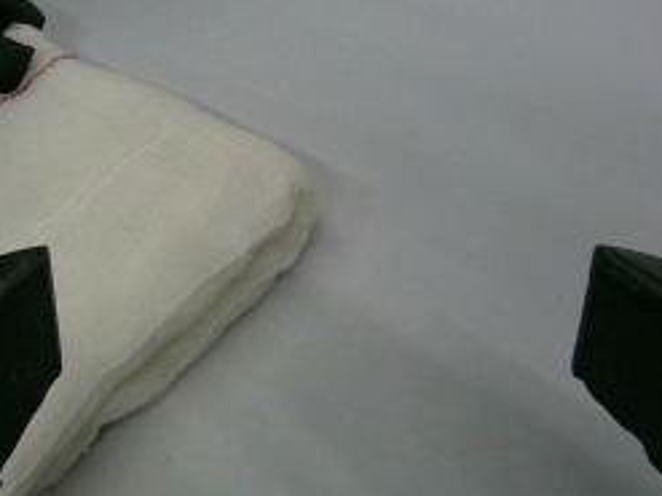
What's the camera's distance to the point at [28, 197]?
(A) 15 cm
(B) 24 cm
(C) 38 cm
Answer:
(A) 15 cm
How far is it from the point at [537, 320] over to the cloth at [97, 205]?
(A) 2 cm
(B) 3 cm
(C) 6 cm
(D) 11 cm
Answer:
(D) 11 cm
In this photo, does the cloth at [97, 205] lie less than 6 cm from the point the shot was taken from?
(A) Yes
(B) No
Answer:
(B) No
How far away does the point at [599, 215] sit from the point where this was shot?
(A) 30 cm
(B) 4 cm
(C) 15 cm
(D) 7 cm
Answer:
(C) 15 cm
